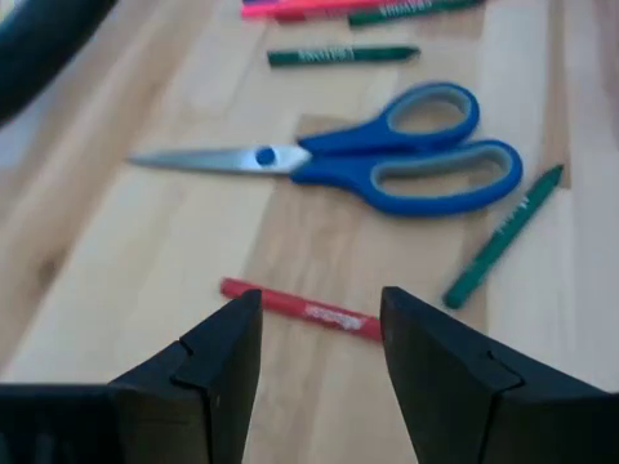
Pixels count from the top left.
Aligning the claw with the red crayon @ (302, 311) in the gripper frame takes 0.1 inches left and 1.2 inches down.
